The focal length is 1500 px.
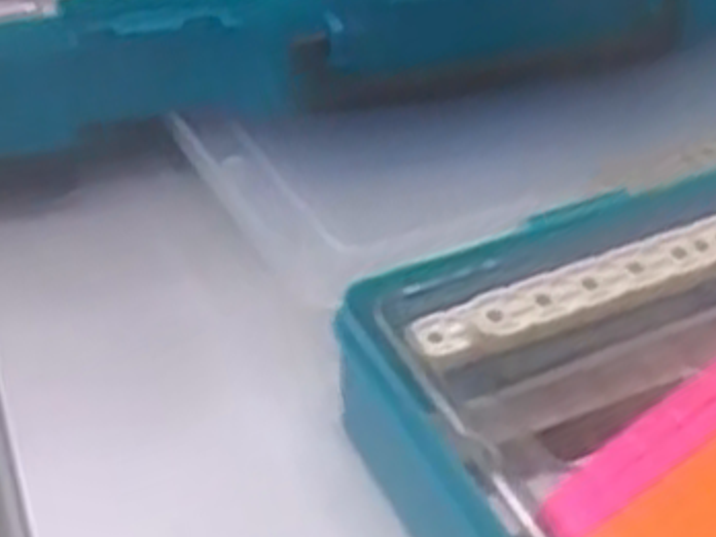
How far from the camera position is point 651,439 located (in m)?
0.30

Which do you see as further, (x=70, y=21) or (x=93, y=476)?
(x=93, y=476)

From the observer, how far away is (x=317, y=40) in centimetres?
39.7

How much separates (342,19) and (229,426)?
0.457 ft

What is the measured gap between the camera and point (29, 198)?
404mm

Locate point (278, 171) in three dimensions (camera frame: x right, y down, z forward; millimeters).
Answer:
(-22, -26, 409)

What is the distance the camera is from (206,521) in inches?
19.47

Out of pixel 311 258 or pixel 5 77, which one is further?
pixel 311 258

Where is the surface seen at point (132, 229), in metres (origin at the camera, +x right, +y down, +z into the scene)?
(-0.062, -0.011, 0.416)

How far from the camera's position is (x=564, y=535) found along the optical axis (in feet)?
0.95

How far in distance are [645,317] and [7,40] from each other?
0.572 ft

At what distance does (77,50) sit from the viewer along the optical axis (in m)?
0.38

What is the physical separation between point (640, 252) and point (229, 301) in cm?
13.7

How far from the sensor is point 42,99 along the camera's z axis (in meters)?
0.39

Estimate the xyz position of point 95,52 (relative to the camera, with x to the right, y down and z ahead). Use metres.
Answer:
(-0.068, -0.056, 0.385)

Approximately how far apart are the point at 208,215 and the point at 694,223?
0.13 metres

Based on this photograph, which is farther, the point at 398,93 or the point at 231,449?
the point at 231,449

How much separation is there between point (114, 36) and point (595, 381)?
0.15 metres

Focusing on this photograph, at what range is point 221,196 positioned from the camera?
0.41 metres

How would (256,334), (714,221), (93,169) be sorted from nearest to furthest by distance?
(714,221) → (93,169) → (256,334)

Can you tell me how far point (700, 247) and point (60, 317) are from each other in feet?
0.58

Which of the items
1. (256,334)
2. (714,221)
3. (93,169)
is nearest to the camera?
(714,221)

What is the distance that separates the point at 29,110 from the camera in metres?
0.38
